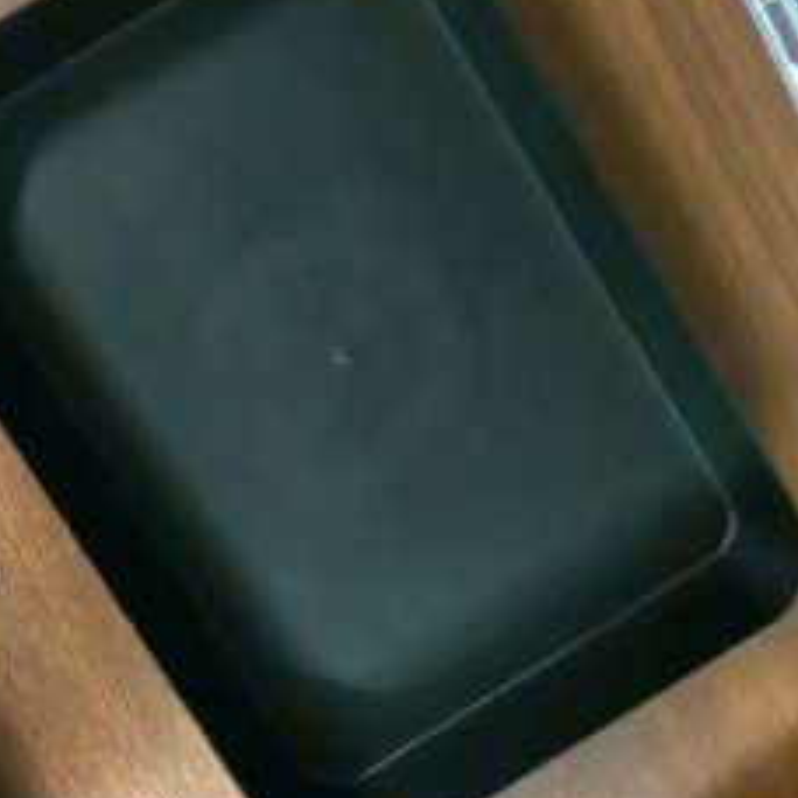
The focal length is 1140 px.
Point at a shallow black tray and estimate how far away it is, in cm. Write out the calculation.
Pixel: (264, 250)
Edges: (68, 517), (601, 188)
Size in the image = sqrt((601 - 68)**2 + (517 - 188)**2) = 626 px
Actual size ~ 19.7 cm
Depth = focal length * actual size / size in the image = 1140 * 19.7 / 626 = 35.9 cm
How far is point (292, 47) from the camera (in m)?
0.362
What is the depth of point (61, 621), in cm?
37.0
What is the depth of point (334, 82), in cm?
36.4
